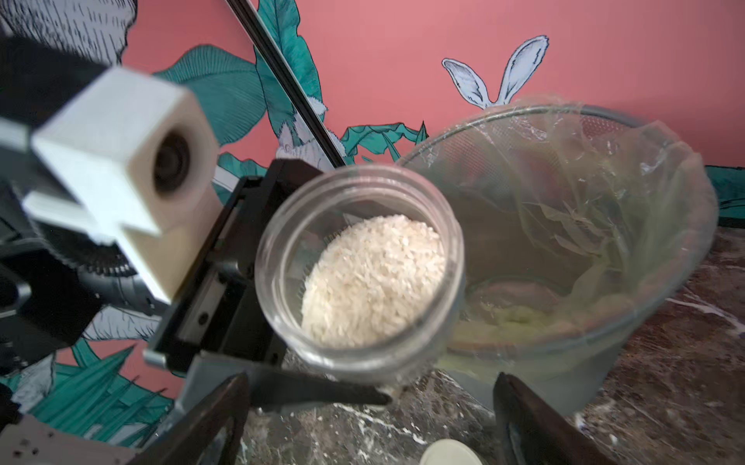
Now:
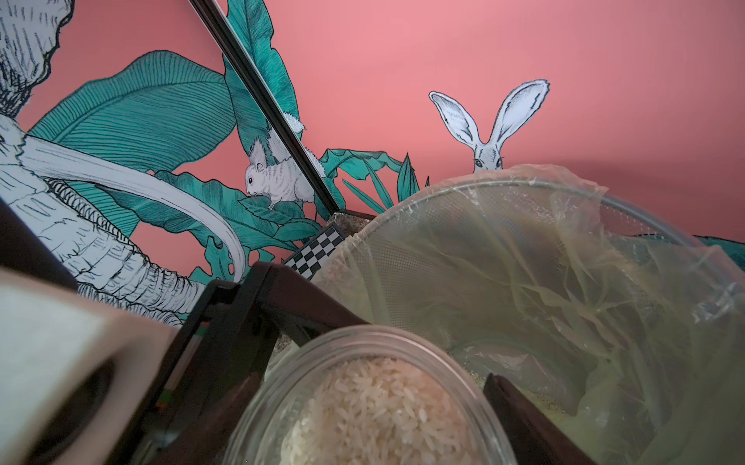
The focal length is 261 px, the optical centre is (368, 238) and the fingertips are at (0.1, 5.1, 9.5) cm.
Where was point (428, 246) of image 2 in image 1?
[445, 180]
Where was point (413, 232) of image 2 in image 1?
[433, 167]
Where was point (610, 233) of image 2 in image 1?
[591, 137]
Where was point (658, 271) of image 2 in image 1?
[622, 154]
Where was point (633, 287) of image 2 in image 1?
[608, 176]
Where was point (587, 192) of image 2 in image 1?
[572, 107]
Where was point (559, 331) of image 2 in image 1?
[561, 246]
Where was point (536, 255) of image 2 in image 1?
[537, 176]
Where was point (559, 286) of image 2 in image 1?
[558, 201]
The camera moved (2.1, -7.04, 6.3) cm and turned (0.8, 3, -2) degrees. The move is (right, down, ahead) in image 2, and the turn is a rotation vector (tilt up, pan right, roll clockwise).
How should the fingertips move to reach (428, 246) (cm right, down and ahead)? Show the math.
Match in image 1: (445, 180)
Lens distortion: small, but non-square pixels can throw off triangulation
Depth by eye ≈ 28.5 cm
Right of the camera ≈ 6.5 cm
Down from the camera ≈ 0.7 cm
Offset = (right, down, depth) - fingertips = (6.5, 0.7, 28.5) - (0.1, 5.1, 9.5) = (6.4, -4.4, 19.0) cm
If I closed now, would that point be between the fingertips? no
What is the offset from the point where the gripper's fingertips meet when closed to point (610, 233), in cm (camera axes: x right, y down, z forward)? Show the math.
Match in image 1: (591, 137)
Lens distortion: small, but non-square pixels can throw off triangulation
Depth by eye ≈ 17.7 cm
Right of the camera = (x - centre x) × depth / focal length = (610 - 368) × 17.7 / 261 = 16.4 cm
Down from the camera = (y - centre y) × depth / focal length = (233 - 238) × 17.7 / 261 = -0.3 cm
Offset = (right, down, depth) - fingertips = (16.4, -0.3, 17.7) - (0.1, 5.1, 9.5) = (16.3, -5.4, 8.2) cm
If I closed now, would that point be between the fingertips? no
